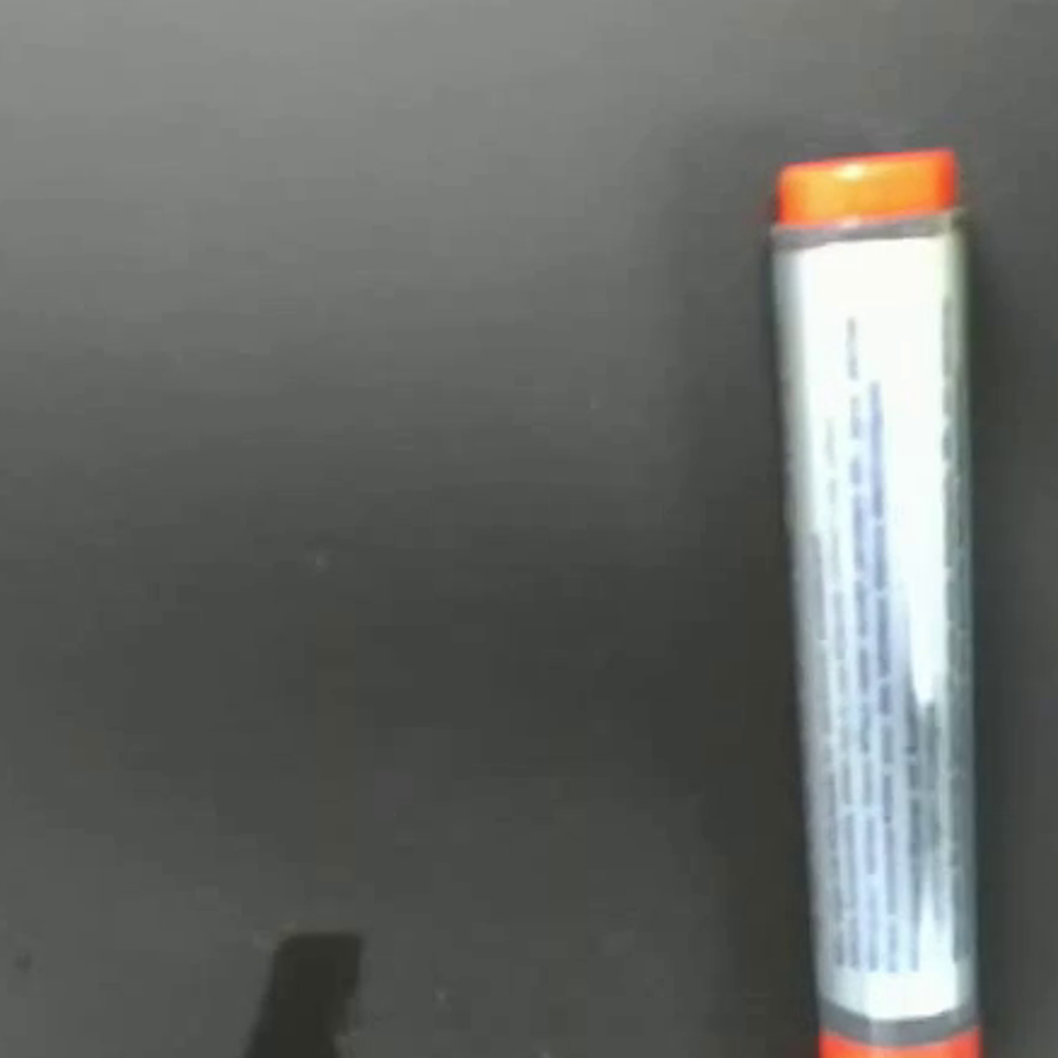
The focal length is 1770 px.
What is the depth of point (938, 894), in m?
0.192
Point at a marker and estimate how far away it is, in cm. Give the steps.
Position in the image: (868, 208)
Endpoints: (806, 736), (970, 727)
Size in pixels = sqrt((970 - 806)**2 + (736 - 727)**2) = 164 px
Real size ~ 1.7 cm
Depth = focal length * real size / size in pixels = 1770 * 1.7 / 164 = 18.3 cm
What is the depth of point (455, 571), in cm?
20.0
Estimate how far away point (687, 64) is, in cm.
18.2
